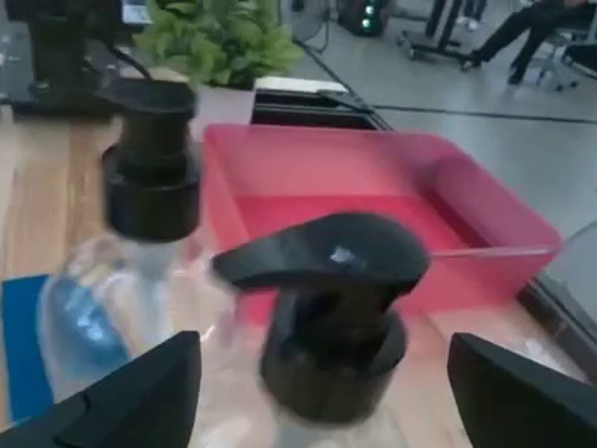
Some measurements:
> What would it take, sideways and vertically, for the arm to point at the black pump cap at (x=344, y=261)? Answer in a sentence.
Before approaching the black pump cap at (x=344, y=261), the arm must first move 1 millimetre to the right and 26 millimetres up.
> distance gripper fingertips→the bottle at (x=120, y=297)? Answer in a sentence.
Distance from the claw tips to the bottle at (x=120, y=297) is estimated at 80 millimetres.
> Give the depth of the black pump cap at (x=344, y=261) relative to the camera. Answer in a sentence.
Along the camera's viewing axis, the black pump cap at (x=344, y=261) is 88 millimetres out.
